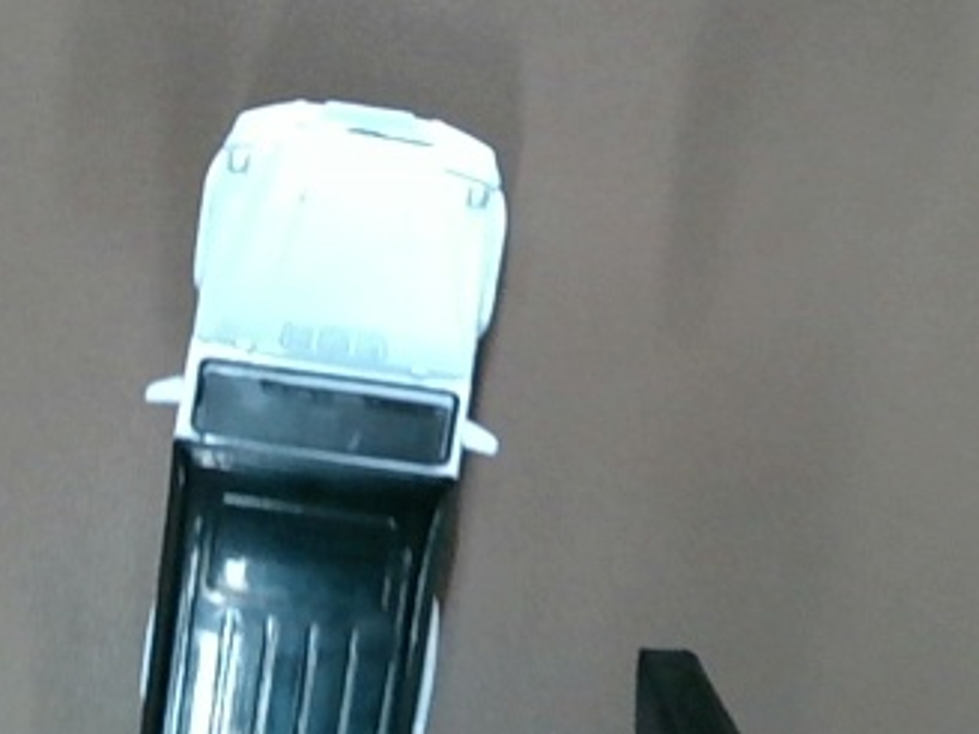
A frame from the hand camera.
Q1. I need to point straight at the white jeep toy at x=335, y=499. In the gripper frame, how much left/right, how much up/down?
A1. Right: 0.005 m, then up: 0.021 m

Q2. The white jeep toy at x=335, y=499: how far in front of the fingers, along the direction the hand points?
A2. 0.016 m

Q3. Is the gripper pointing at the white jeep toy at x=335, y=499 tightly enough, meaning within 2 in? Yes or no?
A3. Yes

